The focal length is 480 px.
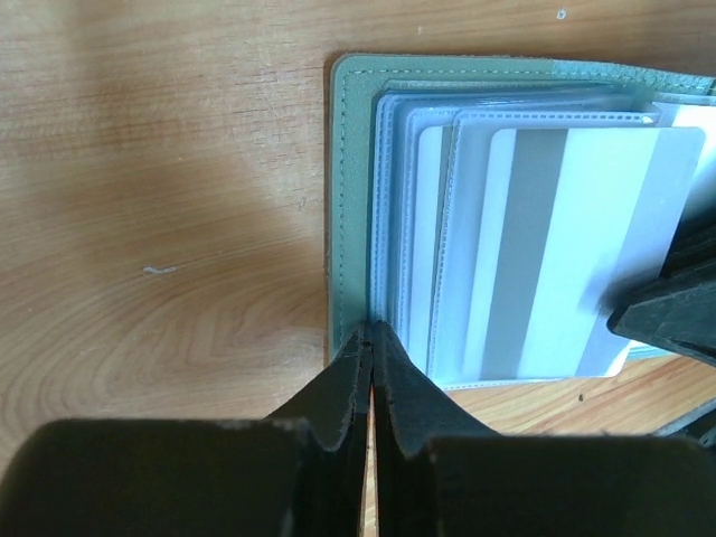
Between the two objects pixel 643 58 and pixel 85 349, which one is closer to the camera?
pixel 85 349

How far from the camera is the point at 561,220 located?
0.13 m

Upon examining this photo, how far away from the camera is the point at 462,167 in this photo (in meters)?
0.12

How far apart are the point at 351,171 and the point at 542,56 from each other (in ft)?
0.22

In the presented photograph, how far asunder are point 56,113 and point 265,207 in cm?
4.6

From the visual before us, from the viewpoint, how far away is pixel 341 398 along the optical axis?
0.286ft

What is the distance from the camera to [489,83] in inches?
4.93

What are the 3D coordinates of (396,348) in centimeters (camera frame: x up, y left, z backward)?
(-2.0, -1.0, -11.9)

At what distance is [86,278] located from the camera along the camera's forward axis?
110 mm

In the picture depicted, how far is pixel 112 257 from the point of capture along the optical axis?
110mm

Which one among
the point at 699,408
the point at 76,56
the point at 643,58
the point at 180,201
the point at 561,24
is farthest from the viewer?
the point at 699,408

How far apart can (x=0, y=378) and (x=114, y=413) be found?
2.8cm

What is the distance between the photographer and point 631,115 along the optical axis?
118 millimetres

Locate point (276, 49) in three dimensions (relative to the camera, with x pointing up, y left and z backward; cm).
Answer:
(4.7, 1.7, -10.5)

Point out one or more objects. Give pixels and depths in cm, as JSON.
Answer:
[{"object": "card", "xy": [574, 245], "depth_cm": 13.2}]

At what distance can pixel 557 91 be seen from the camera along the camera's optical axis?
0.13 metres

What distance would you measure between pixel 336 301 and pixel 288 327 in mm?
16

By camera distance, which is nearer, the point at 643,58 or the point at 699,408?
the point at 643,58
